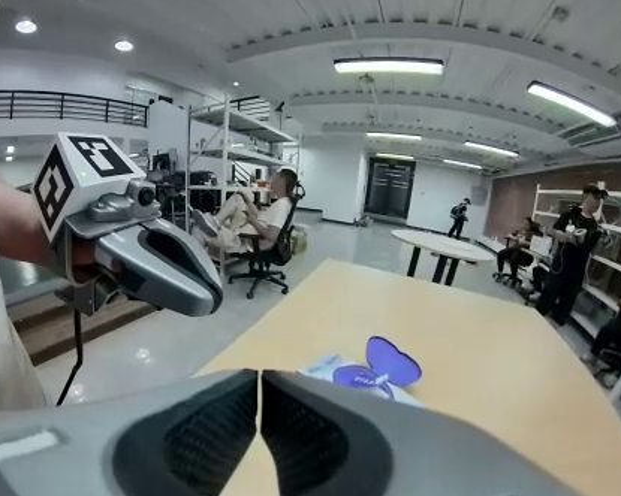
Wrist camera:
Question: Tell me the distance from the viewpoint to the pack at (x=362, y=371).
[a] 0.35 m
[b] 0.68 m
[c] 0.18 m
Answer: a

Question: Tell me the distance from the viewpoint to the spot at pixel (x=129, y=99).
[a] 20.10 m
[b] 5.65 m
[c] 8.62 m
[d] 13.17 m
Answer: b

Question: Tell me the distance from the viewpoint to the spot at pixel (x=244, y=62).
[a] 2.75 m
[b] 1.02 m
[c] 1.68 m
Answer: a

